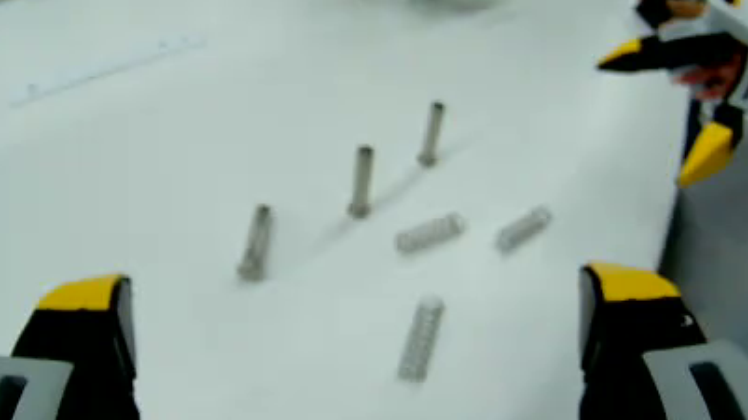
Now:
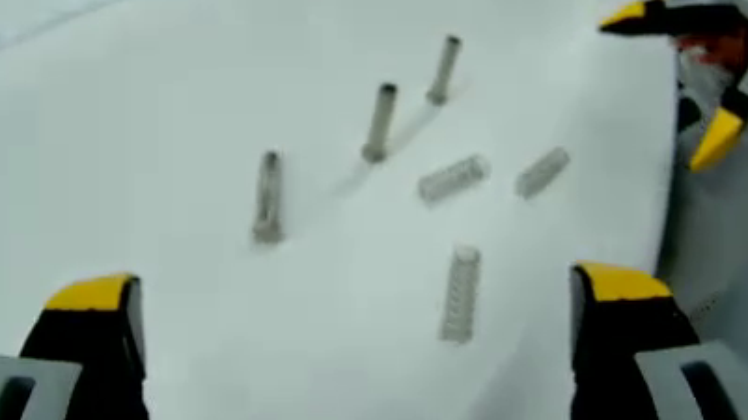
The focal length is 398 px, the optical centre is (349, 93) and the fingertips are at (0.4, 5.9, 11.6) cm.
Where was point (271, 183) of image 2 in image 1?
[260, 233]
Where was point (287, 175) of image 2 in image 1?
[276, 226]
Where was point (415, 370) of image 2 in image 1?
[377, 407]
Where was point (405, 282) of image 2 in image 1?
[371, 325]
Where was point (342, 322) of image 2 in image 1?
[308, 355]
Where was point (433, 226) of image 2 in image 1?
[406, 277]
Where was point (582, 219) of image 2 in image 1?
[558, 274]
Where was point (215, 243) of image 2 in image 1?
[203, 279]
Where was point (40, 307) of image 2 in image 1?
[31, 309]
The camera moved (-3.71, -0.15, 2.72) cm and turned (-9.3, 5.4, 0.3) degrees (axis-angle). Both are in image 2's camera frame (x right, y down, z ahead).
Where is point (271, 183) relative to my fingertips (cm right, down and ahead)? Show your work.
Same point in image 1: (260, 233)
Lens distortion: too large to triangulate
Depth ≈ 22.9 cm
Right of the camera ≈ -4.6 cm
Down from the camera ≈ 5.4 cm
From the fingertips = (right, down, depth) - fingertips = (-4.6, 5.4, 22.9) - (0.4, 5.9, 11.6) = (-5.0, -0.5, 11.3) cm
Between the fingers? no
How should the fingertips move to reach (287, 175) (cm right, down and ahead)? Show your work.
Same point in image 1: (276, 226)
Lens distortion: too large to triangulate
Depth ≈ 24.4 cm
Right of the camera ≈ -3.9 cm
Down from the camera ≈ 5.2 cm
From the fingertips = (right, down, depth) - fingertips = (-3.9, 5.2, 24.4) - (0.4, 5.9, 11.6) = (-4.3, -0.7, 12.8) cm
Between the fingers? no
